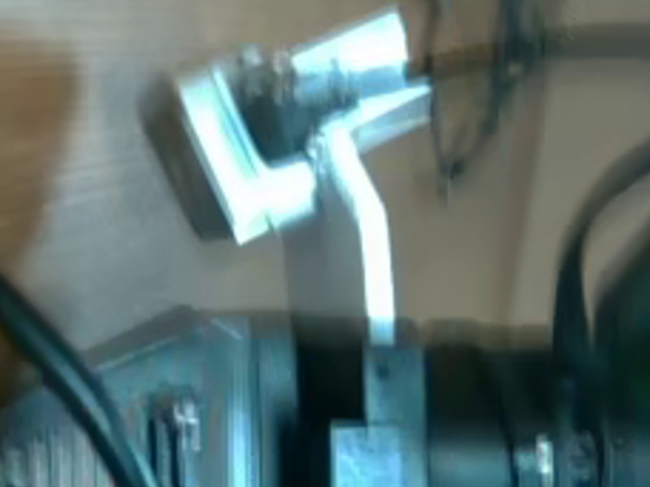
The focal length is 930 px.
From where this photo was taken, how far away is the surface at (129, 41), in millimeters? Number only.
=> 254
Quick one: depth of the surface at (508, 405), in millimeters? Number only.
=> 204
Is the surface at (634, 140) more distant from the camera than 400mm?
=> Yes.
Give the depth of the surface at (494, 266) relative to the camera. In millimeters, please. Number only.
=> 827
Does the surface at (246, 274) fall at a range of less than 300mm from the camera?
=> No.
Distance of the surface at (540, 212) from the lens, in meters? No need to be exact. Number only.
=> 0.93
